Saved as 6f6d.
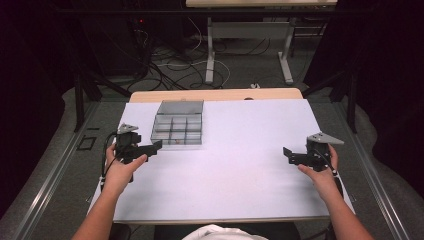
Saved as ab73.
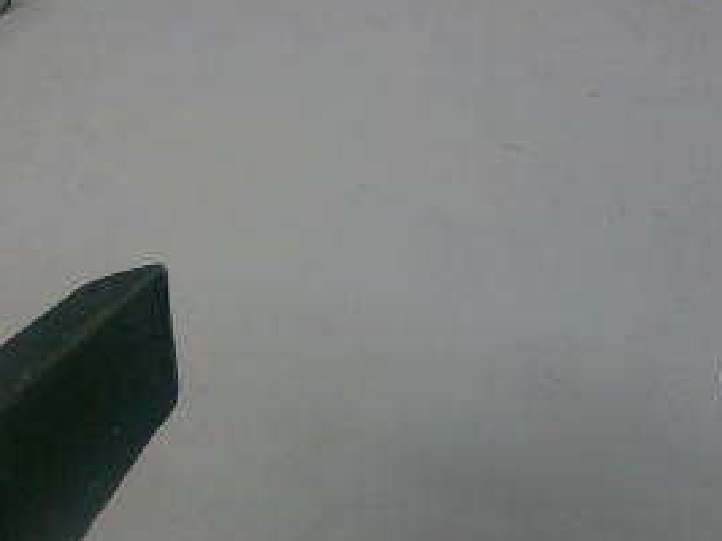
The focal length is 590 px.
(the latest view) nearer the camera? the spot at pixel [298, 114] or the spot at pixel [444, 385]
spot at pixel [444, 385]

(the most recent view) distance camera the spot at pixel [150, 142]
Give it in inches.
10.1

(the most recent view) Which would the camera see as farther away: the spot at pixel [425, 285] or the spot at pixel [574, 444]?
spot at pixel [425, 285]

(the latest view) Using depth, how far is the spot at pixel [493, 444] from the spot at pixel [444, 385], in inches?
0.8

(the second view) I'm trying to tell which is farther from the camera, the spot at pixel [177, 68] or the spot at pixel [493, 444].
spot at pixel [177, 68]

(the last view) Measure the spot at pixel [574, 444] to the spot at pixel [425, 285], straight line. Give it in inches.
2.6

